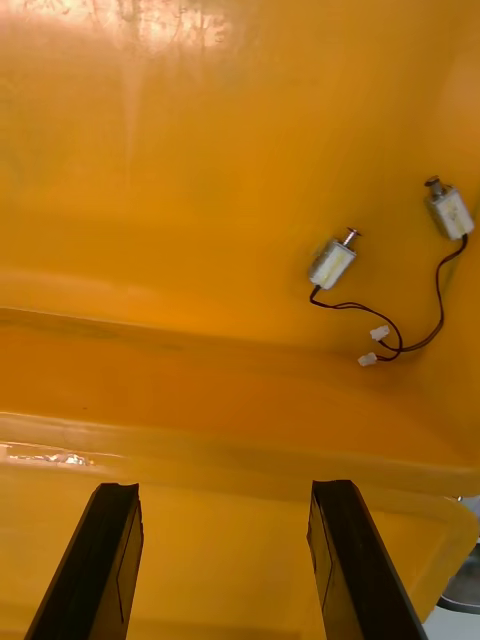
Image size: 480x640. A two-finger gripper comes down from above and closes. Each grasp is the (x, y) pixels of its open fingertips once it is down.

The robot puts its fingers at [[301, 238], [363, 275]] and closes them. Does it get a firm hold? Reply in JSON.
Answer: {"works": true}

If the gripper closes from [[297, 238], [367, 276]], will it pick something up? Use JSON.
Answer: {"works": true}

